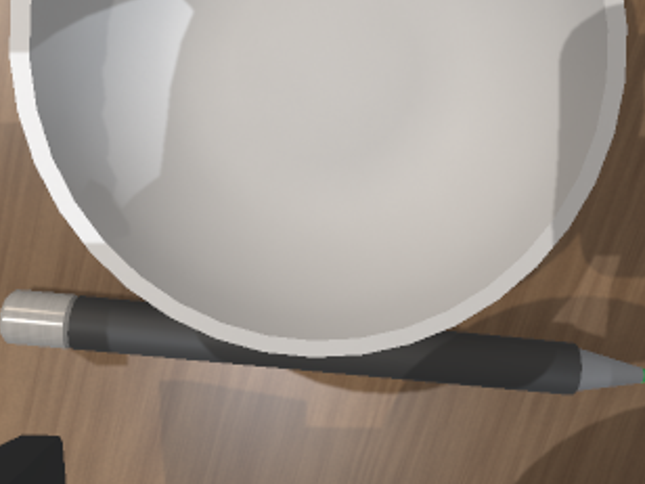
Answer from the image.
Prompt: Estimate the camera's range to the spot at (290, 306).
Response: 129 millimetres or so.

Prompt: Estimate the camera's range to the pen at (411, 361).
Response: 143 millimetres or so.

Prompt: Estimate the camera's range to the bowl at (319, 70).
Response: 136 millimetres or so.

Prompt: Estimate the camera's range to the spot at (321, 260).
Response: 137 millimetres or so.

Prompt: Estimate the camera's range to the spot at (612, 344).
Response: 153 millimetres or so.

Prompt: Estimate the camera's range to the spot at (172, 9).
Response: 132 millimetres or so.

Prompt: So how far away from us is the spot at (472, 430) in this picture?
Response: The camera is 158 millimetres from the spot at (472, 430).

